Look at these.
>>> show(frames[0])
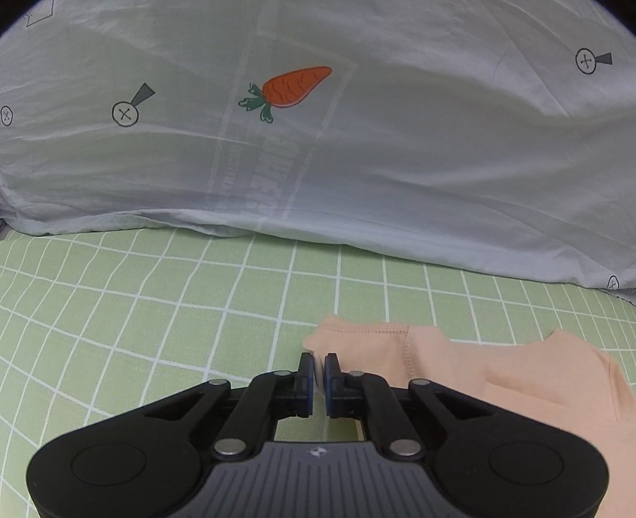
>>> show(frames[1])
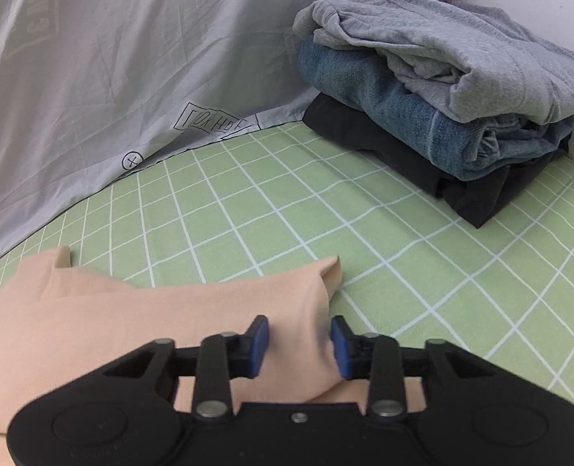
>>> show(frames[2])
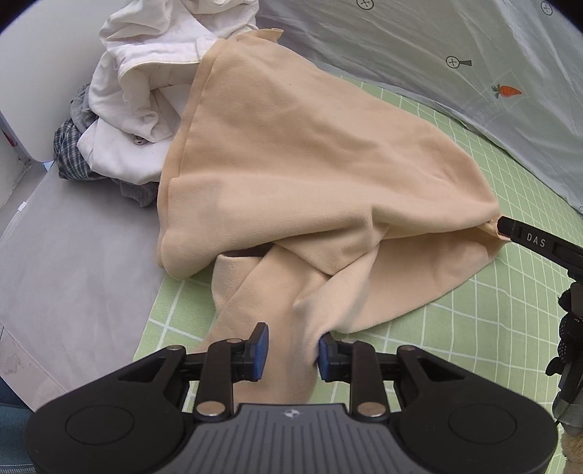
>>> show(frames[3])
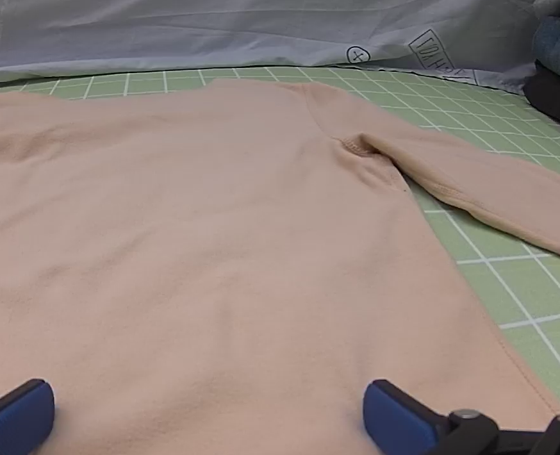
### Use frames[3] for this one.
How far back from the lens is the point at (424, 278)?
21.9 centimeters

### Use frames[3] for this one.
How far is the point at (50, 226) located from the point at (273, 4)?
41.7 centimeters

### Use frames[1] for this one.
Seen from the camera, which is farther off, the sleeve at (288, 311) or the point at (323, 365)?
the sleeve at (288, 311)

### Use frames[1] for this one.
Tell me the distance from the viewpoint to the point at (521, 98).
12.6 centimeters

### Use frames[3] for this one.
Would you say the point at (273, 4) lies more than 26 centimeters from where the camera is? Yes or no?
yes

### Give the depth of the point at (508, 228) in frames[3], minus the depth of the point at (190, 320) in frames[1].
10.4 centimeters

